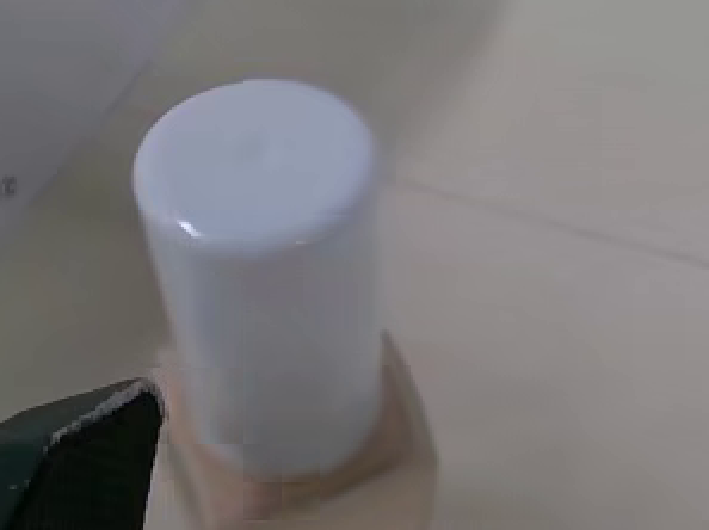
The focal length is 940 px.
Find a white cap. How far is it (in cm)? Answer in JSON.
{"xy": [256, 175], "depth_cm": 8.4}
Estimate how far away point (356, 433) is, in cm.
11.1
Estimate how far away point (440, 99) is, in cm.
23.8
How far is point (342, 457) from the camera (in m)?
0.113
